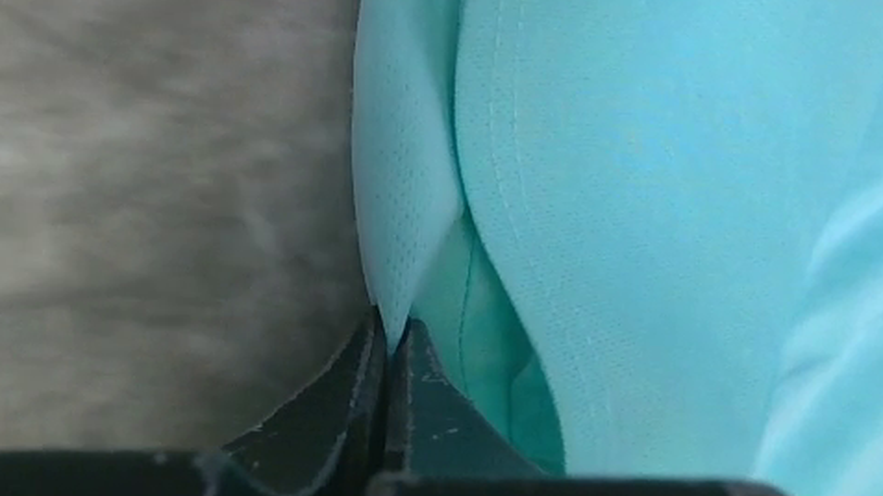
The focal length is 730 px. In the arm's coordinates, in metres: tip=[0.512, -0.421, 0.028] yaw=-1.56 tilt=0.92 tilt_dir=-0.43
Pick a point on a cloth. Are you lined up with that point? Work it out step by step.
Cloth: at (689, 104)
Spot straight below the gripper: (393, 332)
Offset right in the picture ≈ 0.079 m
Offset up in the picture ≈ 0.051 m
Picture right, in the arm's axes = (cos(yaw), sin(yaw)) = (cos(-1.56), sin(-1.56)) = (0.011, -1.000)
Picture up, in the arm's axes = (-sin(yaw), cos(yaw)) = (1.000, 0.011)
Move = offset right × picture right + offset up × picture up = 0.079 × (0.011, -1.000) + 0.051 × (1.000, 0.011) = (0.052, -0.078) m
Target = tip + move = (0.512, -0.421) + (0.052, -0.078) = (0.564, -0.499) m
Length of the move = √(0.052² + (-0.078)²) = 0.094 m
Lined up (within 0.02 m)? 0.094 ≥ 0.02, so no
